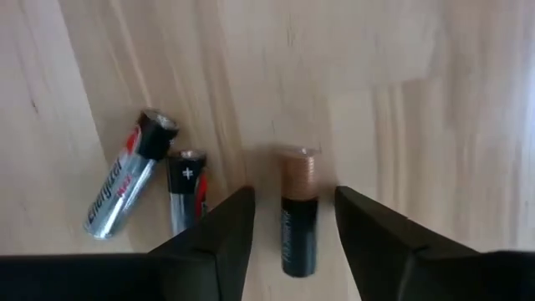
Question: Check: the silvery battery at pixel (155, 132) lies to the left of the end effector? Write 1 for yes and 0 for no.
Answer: 1

